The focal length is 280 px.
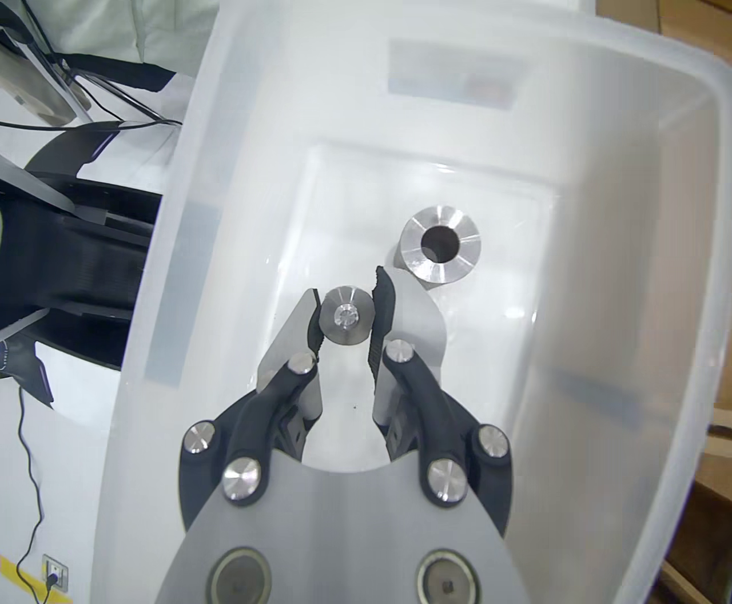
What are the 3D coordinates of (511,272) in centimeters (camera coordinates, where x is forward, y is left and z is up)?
(17.4, -9.8, 1.2)

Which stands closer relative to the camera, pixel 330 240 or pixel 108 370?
pixel 330 240

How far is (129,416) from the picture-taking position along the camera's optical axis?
0.094m

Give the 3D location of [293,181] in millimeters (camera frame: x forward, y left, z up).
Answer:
(190, 47, 77)

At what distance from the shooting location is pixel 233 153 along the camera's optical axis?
126 mm

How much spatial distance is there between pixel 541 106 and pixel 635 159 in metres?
0.050

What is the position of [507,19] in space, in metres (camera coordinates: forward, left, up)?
(0.088, -0.052, 0.096)

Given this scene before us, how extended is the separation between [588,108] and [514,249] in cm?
8.2

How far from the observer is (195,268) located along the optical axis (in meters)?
0.116

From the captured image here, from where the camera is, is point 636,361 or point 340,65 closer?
point 636,361

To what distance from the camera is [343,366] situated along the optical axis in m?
0.183

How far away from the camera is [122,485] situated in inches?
3.63

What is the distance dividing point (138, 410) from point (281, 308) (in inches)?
3.99

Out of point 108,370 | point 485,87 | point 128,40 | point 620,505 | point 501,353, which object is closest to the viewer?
point 620,505

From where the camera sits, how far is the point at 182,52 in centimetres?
33.3

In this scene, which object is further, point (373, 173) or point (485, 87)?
point (373, 173)

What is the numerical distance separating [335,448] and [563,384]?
0.467 feet

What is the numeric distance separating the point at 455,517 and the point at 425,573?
0.037 ft

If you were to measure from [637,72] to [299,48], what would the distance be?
138 mm

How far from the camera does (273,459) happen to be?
0.201ft

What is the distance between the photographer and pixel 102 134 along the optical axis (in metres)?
0.461

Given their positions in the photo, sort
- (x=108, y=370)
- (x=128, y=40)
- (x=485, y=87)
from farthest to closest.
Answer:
(x=108, y=370)
(x=128, y=40)
(x=485, y=87)

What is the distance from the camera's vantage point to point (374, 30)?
4.11 inches
